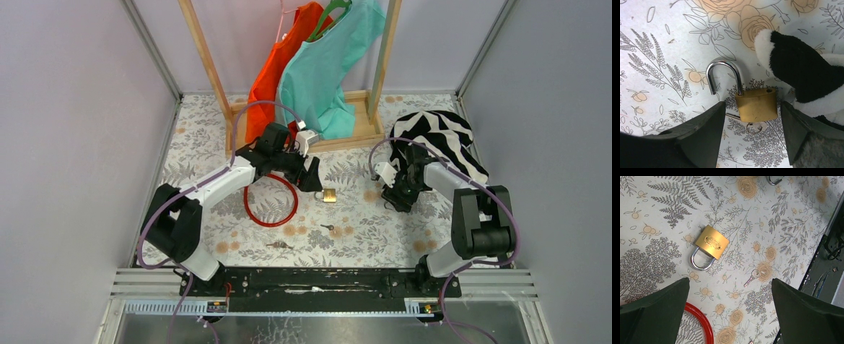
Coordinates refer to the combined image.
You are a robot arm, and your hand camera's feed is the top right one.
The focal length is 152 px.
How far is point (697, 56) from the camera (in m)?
0.125
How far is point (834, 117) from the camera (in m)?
0.122
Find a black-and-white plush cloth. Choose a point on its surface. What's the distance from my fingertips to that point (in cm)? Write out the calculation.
Where the fingertips would meet: at (752, 104), depth ≈ 14.9 cm
Black-and-white plush cloth: at (820, 76), depth ≈ 10.3 cm
Forward = object depth − fingertip depth = 10.3 − 14.9 = -4.6 cm
Right of the fingertips ≈ 4.7 cm
Down from the fingertips ≈ -2.4 cm
Distance = √(forward² + right² + down²) = √((-4.6)² + 4.7² + (-2.4)²) = 7.0 cm
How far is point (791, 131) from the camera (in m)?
0.103
